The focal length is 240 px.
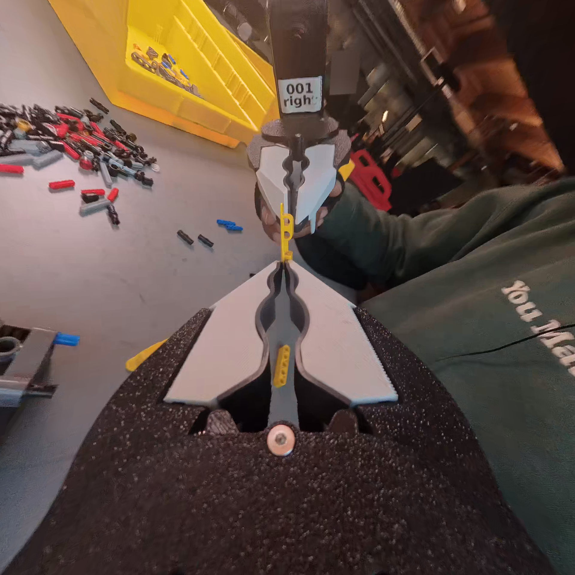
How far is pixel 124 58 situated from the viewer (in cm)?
22.5

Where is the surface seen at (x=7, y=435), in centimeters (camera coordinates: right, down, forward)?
(-11.7, 6.2, 10.1)

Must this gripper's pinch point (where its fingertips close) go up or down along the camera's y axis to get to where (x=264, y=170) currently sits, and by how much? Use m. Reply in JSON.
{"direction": "up", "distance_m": 0.076}

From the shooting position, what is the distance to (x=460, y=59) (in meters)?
4.112

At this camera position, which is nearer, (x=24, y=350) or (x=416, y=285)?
(x=24, y=350)

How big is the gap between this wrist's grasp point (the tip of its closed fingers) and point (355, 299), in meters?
0.286

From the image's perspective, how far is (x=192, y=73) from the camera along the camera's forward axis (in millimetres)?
427

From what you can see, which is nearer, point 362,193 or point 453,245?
point 453,245

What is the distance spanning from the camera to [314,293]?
10.5cm

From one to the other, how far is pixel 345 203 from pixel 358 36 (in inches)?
218.84

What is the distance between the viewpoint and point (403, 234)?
400 mm

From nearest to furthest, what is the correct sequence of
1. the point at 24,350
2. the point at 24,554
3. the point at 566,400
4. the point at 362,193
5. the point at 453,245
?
the point at 24,554 < the point at 24,350 < the point at 566,400 < the point at 453,245 < the point at 362,193

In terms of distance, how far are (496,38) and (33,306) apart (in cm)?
574.7

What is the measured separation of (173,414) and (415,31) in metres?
6.203

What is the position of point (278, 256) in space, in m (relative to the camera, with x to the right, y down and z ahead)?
(-0.011, -0.042, 0.325)

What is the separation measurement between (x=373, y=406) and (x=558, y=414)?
0.202 meters

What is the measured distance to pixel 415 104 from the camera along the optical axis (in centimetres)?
435.4

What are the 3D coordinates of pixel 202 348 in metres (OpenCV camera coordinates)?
(-0.028, 0.020, 0.079)

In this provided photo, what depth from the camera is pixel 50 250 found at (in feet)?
0.488

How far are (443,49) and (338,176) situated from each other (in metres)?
6.140

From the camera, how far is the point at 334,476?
0.153 feet

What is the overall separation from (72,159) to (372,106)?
557.5cm

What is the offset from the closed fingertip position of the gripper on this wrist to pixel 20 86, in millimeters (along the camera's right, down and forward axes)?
(-221, -152, 47)

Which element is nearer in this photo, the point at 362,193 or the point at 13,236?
the point at 13,236

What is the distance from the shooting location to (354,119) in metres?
4.077

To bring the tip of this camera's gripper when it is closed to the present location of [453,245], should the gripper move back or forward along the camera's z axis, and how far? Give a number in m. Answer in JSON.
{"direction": "forward", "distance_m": 0.201}

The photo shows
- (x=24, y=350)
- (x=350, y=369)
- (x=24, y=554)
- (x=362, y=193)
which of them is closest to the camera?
(x=24, y=554)
